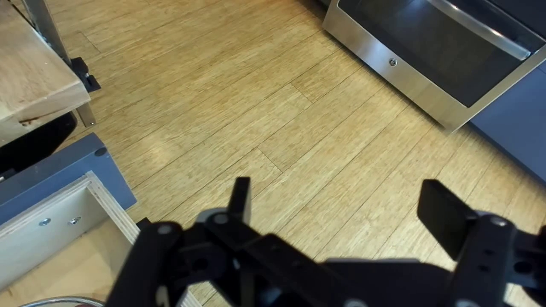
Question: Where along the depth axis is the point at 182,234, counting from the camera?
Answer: About 10.9 cm

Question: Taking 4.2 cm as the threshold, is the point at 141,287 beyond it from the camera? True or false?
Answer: True

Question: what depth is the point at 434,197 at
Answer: About 14.6 cm

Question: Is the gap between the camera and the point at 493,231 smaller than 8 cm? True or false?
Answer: False

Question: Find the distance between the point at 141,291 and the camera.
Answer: About 8.1 cm

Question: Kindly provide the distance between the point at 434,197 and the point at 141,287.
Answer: About 12.7 cm

